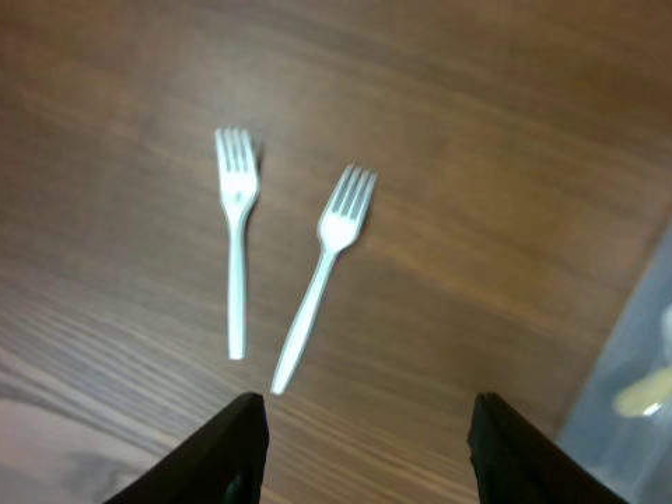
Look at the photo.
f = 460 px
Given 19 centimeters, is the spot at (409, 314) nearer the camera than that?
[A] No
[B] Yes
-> [A]
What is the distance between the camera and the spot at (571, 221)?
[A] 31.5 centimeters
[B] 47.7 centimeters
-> [A]
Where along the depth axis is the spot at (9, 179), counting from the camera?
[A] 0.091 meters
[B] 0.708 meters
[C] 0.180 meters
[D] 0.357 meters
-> [D]
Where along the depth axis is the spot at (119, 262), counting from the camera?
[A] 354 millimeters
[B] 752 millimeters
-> [A]
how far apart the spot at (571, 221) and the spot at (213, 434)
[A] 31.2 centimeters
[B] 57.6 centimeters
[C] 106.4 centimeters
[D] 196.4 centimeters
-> [A]
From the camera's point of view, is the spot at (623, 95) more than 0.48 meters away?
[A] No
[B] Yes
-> [A]
